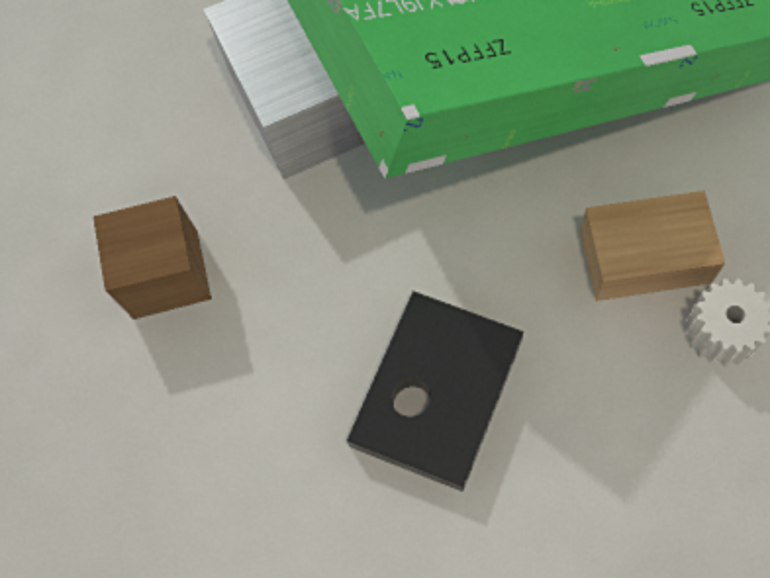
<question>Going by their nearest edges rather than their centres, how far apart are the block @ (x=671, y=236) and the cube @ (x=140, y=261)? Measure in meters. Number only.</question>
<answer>0.146</answer>
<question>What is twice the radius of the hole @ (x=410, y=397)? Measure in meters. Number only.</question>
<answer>0.014</answer>
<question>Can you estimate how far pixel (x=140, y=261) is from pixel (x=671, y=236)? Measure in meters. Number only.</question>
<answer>0.193</answer>
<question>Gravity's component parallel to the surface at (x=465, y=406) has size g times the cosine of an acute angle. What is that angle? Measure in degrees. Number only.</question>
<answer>90</answer>
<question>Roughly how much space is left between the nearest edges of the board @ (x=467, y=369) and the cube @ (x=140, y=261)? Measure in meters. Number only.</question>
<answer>0.073</answer>
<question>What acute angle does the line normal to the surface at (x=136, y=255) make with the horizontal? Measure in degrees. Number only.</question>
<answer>90</answer>
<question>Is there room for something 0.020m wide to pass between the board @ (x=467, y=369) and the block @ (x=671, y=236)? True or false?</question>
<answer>true</answer>
